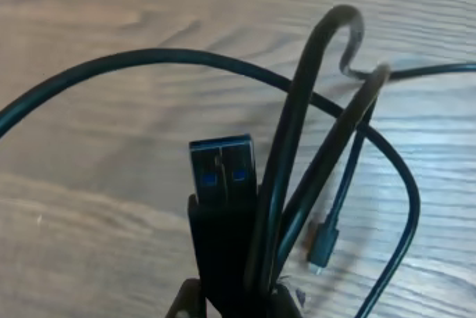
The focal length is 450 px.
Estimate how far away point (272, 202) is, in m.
0.09
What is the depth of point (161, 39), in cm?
29.0
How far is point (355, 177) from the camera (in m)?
0.27
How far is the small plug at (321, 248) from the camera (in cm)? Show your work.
Physical size ≈ 3.1 cm
Edges: (312, 271), (332, 222)
Apparent size = √((332 − 312)² + (271 − 222)²) = 53 px
Depth = focal length × physical size ÷ apparent size = 450 × 3.1 ÷ 53 = 26.3 cm
